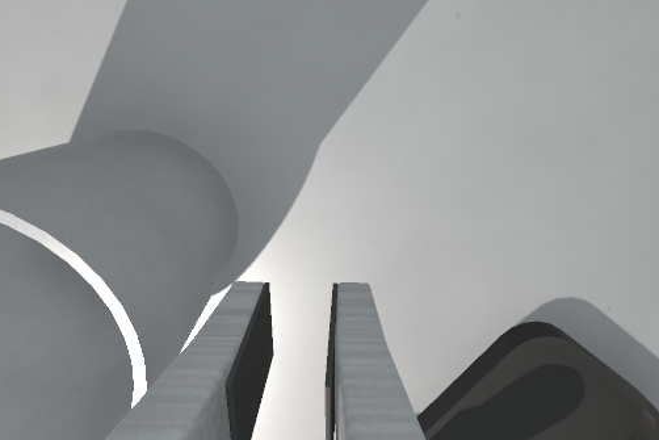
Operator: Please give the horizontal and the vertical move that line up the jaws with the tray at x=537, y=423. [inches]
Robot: 4.7 inches right and 5.6 inches down should do it.
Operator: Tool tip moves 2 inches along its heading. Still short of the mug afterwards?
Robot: Yes.
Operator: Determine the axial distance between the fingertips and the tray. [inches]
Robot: Estimated 4.1 inches.
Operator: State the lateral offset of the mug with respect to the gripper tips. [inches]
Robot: 4.6 inches left or so.
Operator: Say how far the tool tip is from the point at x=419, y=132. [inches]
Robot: That's about 4.6 inches.
